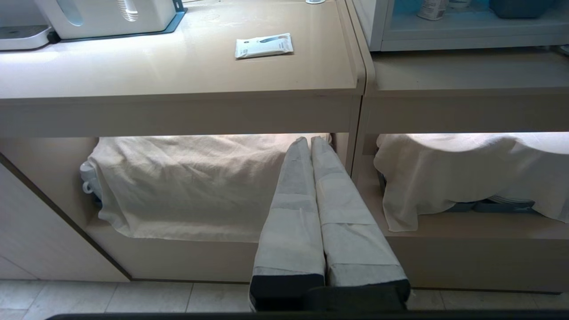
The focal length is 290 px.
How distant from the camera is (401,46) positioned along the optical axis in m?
0.54

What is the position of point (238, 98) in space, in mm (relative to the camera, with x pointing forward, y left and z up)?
(510, 82, 115)

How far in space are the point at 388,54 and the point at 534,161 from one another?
0.49m

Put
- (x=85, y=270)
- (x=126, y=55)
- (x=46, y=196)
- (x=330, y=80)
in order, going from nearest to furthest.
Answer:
(x=330, y=80) → (x=126, y=55) → (x=46, y=196) → (x=85, y=270)

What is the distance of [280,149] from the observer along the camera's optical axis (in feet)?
2.57

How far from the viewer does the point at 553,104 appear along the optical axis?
48.2 centimetres

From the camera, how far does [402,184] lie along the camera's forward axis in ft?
2.70

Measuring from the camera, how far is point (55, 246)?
3.204 ft

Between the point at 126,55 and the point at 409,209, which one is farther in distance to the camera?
the point at 409,209

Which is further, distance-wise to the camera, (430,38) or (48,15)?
(48,15)

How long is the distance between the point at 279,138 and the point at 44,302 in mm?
1200

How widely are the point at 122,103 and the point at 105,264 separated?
80.1 centimetres

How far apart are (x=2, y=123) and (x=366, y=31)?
2.512 feet

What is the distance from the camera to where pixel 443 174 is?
0.76 metres

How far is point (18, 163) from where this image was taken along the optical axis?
0.71 m

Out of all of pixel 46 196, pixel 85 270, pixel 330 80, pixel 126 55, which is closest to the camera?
pixel 330 80

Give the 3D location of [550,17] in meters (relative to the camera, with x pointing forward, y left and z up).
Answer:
(0.510, -0.469, 0.257)

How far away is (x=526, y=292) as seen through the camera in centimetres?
103.9

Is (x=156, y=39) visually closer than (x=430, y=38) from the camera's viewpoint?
No

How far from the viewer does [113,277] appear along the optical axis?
114.0 cm

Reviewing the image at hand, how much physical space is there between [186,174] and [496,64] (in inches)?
30.39

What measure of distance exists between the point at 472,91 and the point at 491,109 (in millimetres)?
58

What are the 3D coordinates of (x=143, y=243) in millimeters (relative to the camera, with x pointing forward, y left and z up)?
(933, 462, -262)
